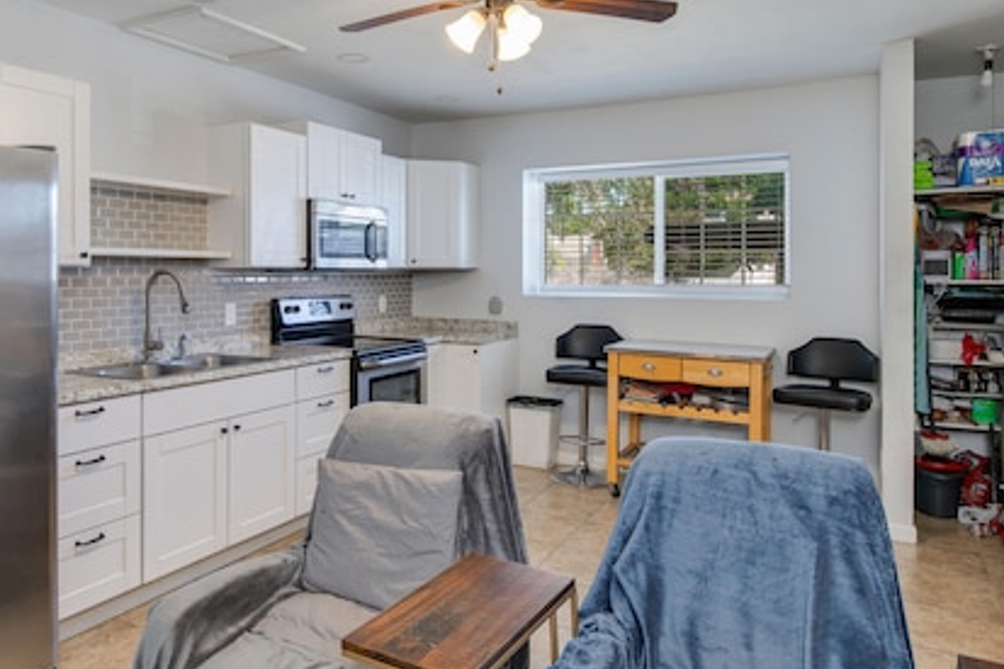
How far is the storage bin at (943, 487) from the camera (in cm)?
405.9
